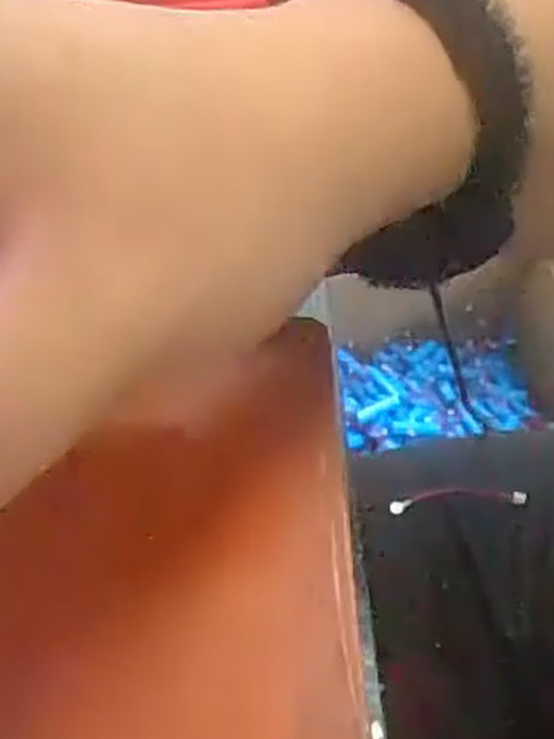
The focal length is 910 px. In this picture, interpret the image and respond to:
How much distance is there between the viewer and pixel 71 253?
0.386ft

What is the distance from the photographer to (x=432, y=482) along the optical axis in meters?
0.423

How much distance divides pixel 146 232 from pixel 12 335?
23 mm

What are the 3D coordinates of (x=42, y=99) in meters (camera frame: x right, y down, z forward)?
(-0.032, -0.036, 0.120)

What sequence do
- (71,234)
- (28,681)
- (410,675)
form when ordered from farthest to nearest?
(410,675) > (28,681) > (71,234)

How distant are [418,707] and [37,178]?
354 mm

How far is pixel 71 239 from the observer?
118 mm

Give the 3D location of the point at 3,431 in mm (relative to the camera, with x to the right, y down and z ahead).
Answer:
(-34, 8, 113)

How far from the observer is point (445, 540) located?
1.392 feet

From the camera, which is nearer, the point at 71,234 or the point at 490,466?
the point at 71,234

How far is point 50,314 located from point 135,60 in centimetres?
4.1

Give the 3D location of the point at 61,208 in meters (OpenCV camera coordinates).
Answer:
(-0.029, -0.021, 0.119)

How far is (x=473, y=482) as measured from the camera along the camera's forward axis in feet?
1.386

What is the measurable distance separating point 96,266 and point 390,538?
0.328 metres

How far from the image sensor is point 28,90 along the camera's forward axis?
0.391 ft

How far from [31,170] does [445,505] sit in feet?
1.101

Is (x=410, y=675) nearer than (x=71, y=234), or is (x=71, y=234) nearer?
(x=71, y=234)

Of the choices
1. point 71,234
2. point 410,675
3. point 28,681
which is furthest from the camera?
point 410,675

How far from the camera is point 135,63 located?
0.129 meters

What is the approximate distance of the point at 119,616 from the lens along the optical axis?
19.3 centimetres

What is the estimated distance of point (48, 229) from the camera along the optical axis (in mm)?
118

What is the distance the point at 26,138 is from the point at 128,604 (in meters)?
0.110
